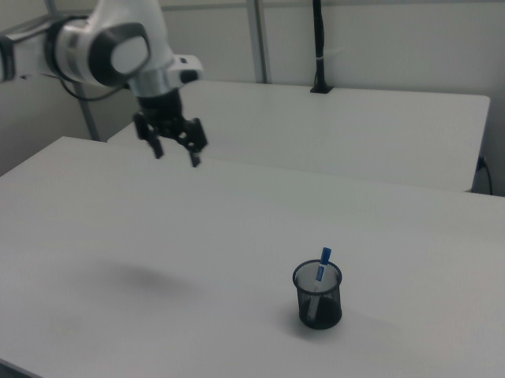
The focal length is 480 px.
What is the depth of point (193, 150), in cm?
90.4
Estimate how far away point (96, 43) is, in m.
0.684
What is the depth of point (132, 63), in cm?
72.6
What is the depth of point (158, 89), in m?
0.815
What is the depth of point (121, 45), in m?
0.700
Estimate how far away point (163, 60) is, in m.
0.798
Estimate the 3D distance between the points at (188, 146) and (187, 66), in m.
0.151
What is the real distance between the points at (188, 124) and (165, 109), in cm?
4.9
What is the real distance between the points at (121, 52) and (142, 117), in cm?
22.8
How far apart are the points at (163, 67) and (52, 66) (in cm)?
17.2
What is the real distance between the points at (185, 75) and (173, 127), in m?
0.105
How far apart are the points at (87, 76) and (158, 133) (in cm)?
22.5
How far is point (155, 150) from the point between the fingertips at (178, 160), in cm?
5.0
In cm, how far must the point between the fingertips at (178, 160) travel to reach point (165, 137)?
6.3
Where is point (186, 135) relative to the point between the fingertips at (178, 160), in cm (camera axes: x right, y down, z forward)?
2.2, -4.5, -4.8
